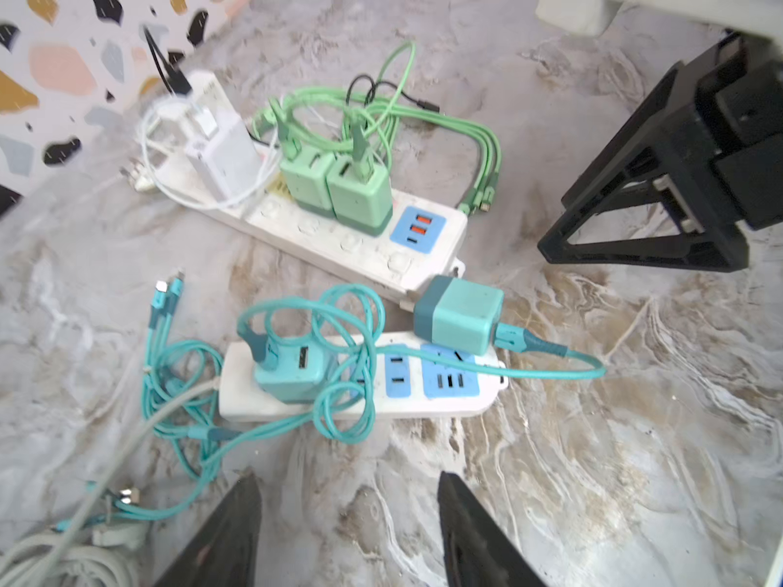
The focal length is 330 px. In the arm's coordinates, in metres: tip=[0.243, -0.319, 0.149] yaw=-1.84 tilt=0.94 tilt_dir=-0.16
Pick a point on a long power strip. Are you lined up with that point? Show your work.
Long power strip: at (346, 248)
Where the gripper would land, going straight down: (382, 484)
Gap right in the image ≈ -0.018 m
Gap up in the image ≈ 0.152 m
Image right, in the arm's axes = (cos(yaw), sin(yaw)) = (cos(-1.84), sin(-1.84)) = (-0.266, -0.964)
Image up, in the arm's axes = (-sin(yaw), cos(yaw)) = (0.964, -0.266)
Move = gap right · image right + gap up · image up = -0.018 · (-0.266, -0.964) + 0.152 · (0.964, -0.266) = (0.151, -0.023) m
Goal = tip + move = (0.243, -0.319) + (0.151, -0.023) = (0.394, -0.342) m
Length of the move = √(0.151² + (-0.023)²) = 0.153 m
Lined up (within 0.02 m)? 0.153 ≥ 0.02, so no
